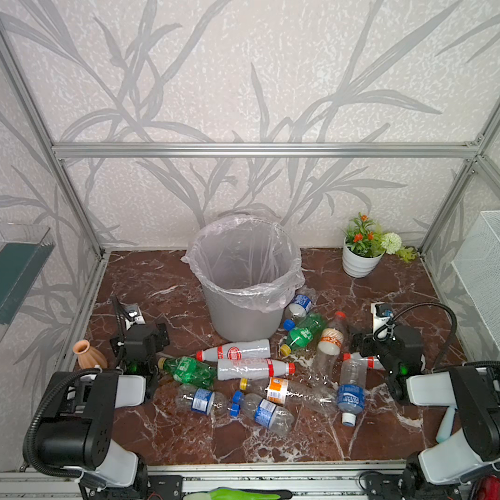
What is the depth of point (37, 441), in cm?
44.6
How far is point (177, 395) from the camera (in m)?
0.85
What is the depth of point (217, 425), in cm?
84.7
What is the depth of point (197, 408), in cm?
82.7
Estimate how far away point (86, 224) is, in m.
1.14
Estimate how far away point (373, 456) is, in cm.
80.6
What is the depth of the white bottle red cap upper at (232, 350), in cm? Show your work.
Edge pixels: (195, 352), (270, 348)
True size ~ 20.6 cm
Size in pixels = sqrt((270 - 195)**2 + (352 - 348)**2) = 75 px
Focal length ~ 340 px
Depth = focal length * true size / size in pixels = 340 * 20.6 / 75 = 93.4 cm
